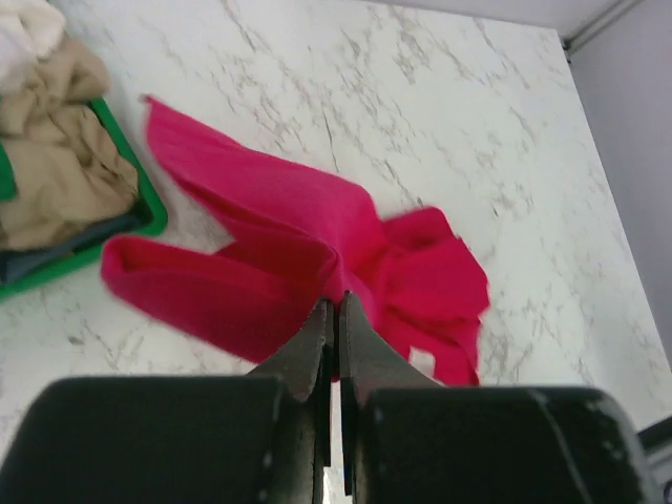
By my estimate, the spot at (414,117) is 0.583 metres from the camera.
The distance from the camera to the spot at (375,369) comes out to 0.081 metres.
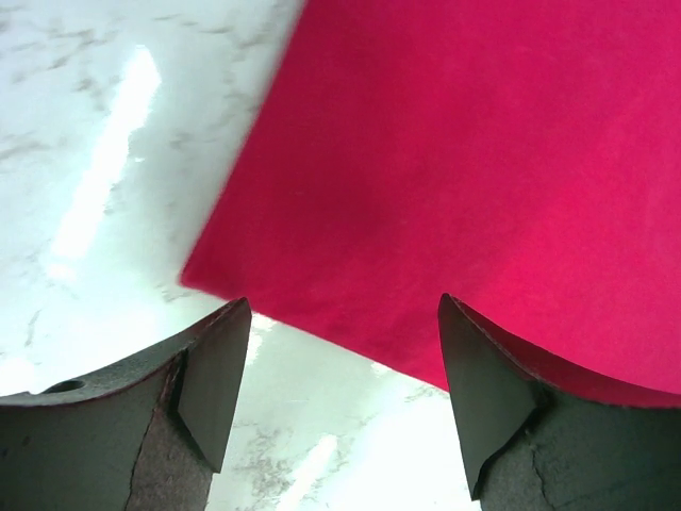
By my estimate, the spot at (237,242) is 0.158 metres from the camera.
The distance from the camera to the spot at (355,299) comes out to 0.177 metres.
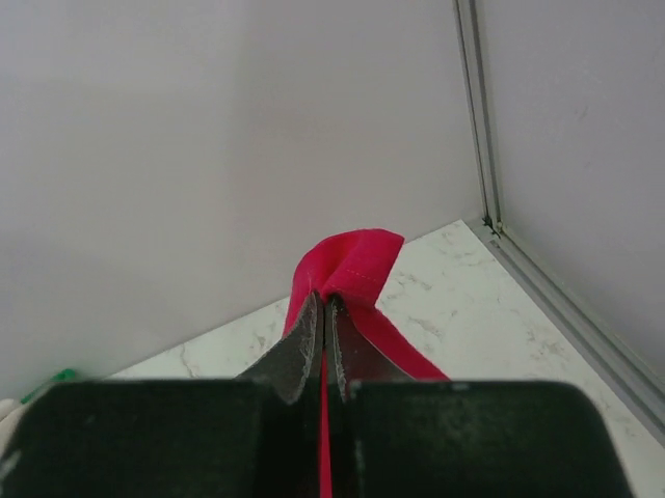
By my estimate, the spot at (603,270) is 0.537 metres from the camera.
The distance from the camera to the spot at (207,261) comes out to 0.731 metres.
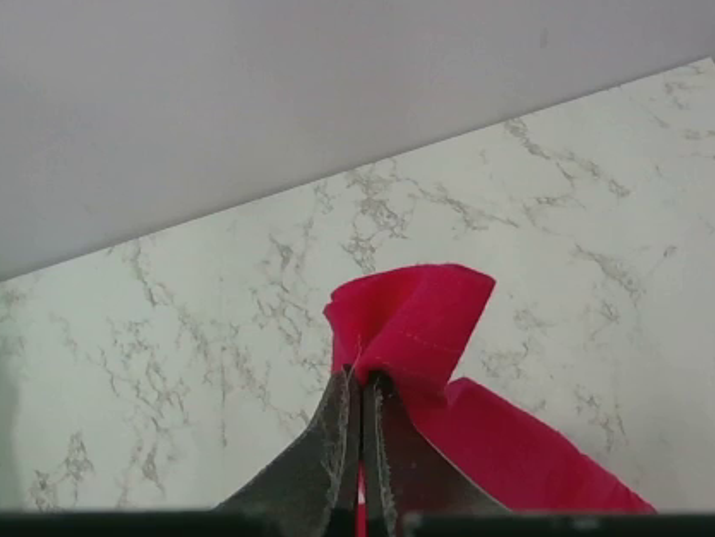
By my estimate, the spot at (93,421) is 0.630 metres from the camera.
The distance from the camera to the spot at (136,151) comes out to 0.654 metres.
